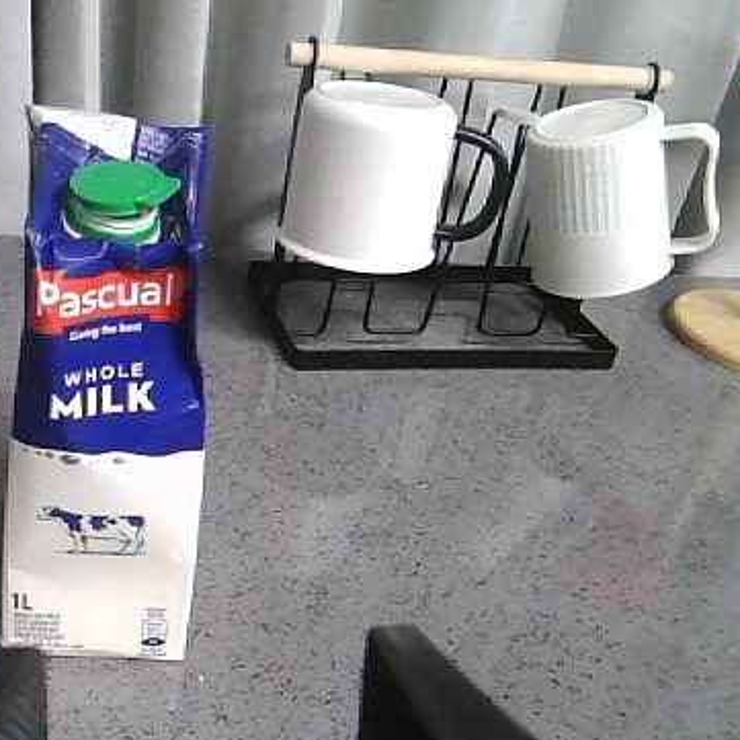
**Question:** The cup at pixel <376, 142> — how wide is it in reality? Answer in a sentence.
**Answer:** For the cup at pixel <376, 142>, the width is 124 millimetres.

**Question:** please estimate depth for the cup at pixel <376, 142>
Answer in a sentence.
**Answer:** The cup at pixel <376, 142> lies at roughly 537 millimetres from the camera.

